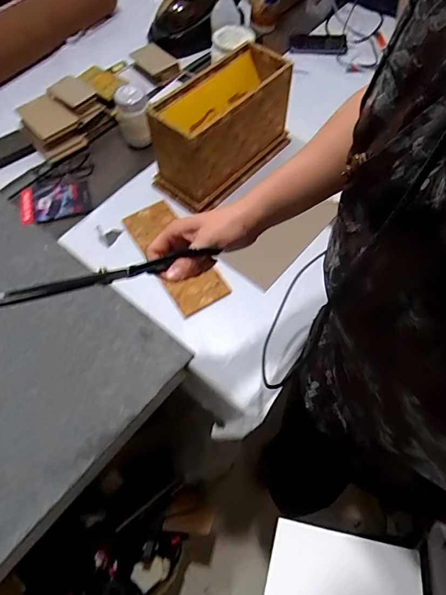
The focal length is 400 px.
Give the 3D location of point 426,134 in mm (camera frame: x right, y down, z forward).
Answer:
(111, -89, 217)

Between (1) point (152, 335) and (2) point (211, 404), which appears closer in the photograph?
(1) point (152, 335)

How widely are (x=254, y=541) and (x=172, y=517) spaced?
362 millimetres

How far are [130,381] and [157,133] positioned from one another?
0.480 meters

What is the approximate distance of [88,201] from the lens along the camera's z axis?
937 millimetres

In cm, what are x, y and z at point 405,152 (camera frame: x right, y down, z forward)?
(10.5, -8.3, 22.9)

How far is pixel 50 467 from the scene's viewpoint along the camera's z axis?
2.109 feet

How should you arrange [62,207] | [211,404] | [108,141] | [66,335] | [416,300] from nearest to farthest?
1. [416,300]
2. [66,335]
3. [211,404]
4. [62,207]
5. [108,141]

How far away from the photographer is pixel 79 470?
63.4 cm

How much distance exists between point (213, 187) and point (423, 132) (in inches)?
27.53

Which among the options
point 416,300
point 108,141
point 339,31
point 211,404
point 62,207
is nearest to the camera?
point 416,300

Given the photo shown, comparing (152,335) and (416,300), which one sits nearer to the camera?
(416,300)

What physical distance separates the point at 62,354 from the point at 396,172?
65.7 centimetres

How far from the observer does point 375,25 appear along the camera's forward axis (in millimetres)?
1248

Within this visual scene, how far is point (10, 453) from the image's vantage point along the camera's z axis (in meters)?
0.655

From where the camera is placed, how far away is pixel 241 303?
79.5cm

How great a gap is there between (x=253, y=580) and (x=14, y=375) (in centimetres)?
97.3

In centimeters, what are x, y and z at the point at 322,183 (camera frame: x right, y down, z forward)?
(11.5, -13.0, 45.8)

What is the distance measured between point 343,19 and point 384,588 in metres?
1.471

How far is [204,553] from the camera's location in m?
1.210

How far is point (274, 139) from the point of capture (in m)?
0.964

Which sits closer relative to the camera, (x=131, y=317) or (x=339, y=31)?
(x=131, y=317)

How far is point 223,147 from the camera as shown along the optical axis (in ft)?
2.696
